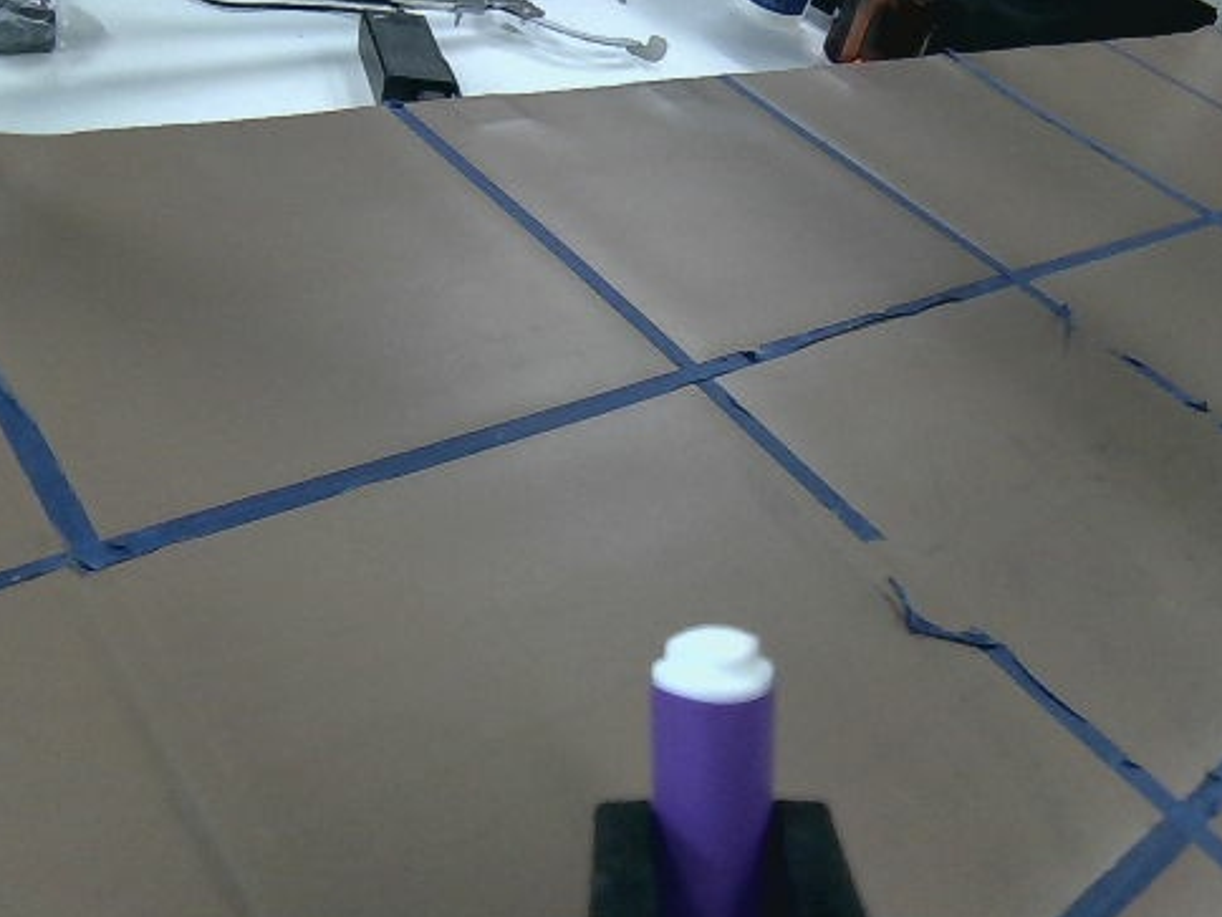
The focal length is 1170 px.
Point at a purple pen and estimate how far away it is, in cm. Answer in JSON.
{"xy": [713, 678], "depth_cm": 14.1}
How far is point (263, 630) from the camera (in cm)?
33.5
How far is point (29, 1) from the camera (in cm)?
68.0
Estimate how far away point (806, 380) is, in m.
0.505
